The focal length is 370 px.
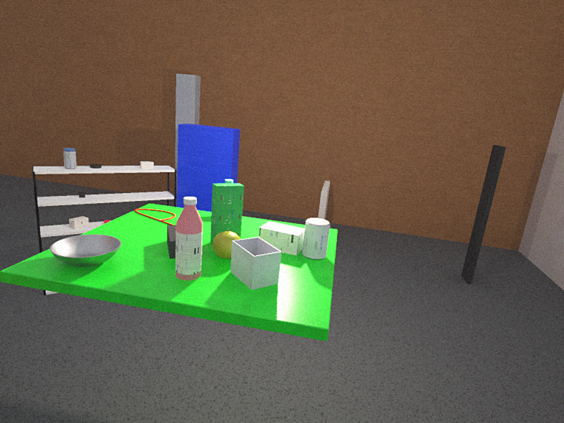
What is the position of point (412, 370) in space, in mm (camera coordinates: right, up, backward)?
(700, -850, -1972)

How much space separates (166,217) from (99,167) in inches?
52.45

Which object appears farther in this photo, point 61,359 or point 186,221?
point 61,359

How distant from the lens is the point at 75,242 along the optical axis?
0.98 meters

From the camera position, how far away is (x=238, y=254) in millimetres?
920

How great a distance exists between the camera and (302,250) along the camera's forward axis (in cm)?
111.3

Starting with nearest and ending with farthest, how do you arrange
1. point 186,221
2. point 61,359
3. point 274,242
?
1. point 186,221
2. point 274,242
3. point 61,359

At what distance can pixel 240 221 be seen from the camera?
1143 mm

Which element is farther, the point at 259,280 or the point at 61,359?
the point at 61,359

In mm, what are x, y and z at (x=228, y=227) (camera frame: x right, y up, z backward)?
(-163, -49, -1130)

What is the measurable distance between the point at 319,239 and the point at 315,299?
246mm

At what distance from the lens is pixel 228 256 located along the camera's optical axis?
1018 mm

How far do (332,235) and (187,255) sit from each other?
0.61m

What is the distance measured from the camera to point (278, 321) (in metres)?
0.77

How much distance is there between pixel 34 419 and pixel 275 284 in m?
1.29

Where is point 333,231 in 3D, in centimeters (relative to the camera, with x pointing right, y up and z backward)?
(19.3, -7.5, -137.1)

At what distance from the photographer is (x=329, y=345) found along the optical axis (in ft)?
6.96

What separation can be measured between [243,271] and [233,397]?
1.05 m

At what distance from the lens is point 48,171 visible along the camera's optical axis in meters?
2.18

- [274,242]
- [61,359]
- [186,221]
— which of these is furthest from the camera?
[61,359]

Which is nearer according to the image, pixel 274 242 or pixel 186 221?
pixel 186 221

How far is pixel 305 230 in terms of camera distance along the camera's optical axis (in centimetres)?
109.1

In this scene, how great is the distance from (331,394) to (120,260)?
4.142ft
